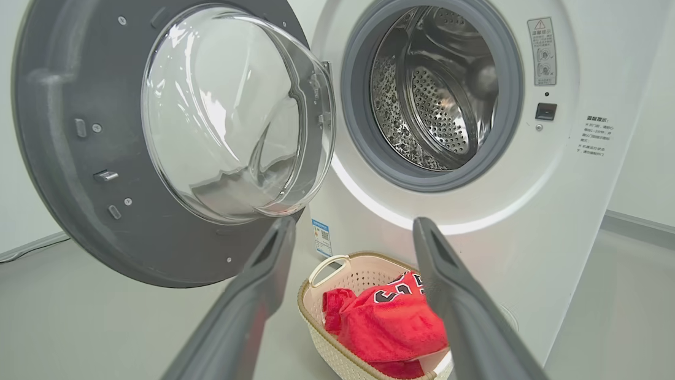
In three-dimensional space, how far apart are the spot at pixel (500, 85) and the spot at pixel (323, 104)?
=> 9.8 in.
what depth is the spot at pixel (631, 190) at
=> 32.2 in.
Order the spot at pixel (408, 69) and the spot at pixel (500, 85) by distance to the camera: which is closest?
=> The spot at pixel (500, 85).
Give me the depth of the spot at pixel (30, 305).
=> 31.5 in.
Along the viewing direction, how far away is the spot at pixel (323, 104)?
=> 18.8 in.
How far does the camera sit from the spot at pixel (356, 313)?
=> 18.8 in.
So how far away from us is the spot at pixel (123, 239) in this picture?
=> 11.7 in.
I'd like to know the distance between the spot at pixel (30, 305) and the spot at pixel (408, 69).
=> 45.2 in.
